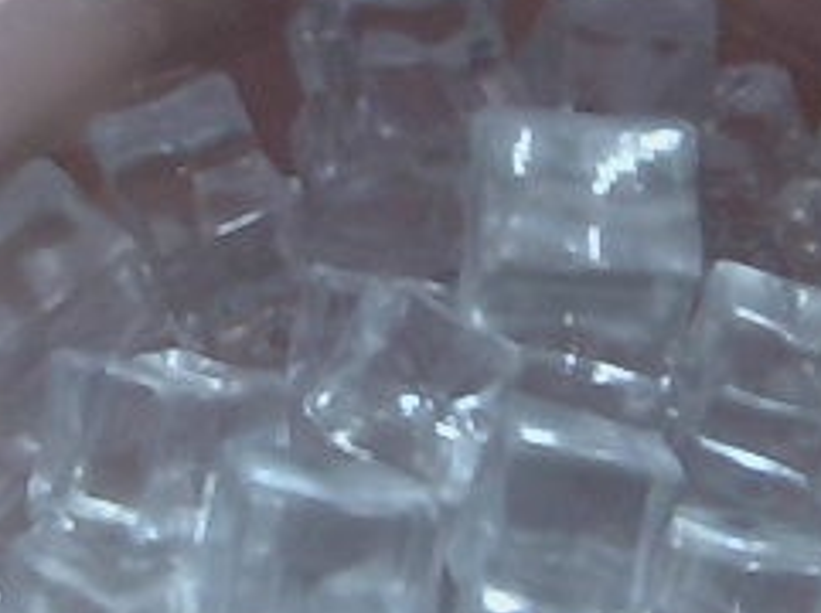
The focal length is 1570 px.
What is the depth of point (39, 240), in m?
0.197
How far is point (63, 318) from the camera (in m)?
0.197
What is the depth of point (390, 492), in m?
0.184
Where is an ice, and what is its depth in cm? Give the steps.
Location: (584, 223)
Edge pixels: (468, 230), (699, 246)
Size in pixels = √((699 - 468)² + (246 - 230)²) = 232 px
Physical size ≈ 2.7 cm
Depth = focal length · physical size / size in pixels = 1570 · 2.7 / 232 = 18.3 cm
